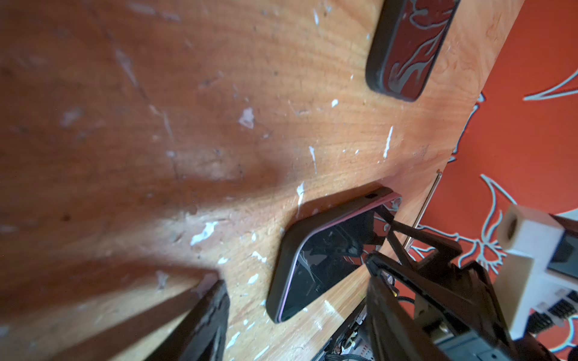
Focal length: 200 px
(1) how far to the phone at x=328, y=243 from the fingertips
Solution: 0.046 m
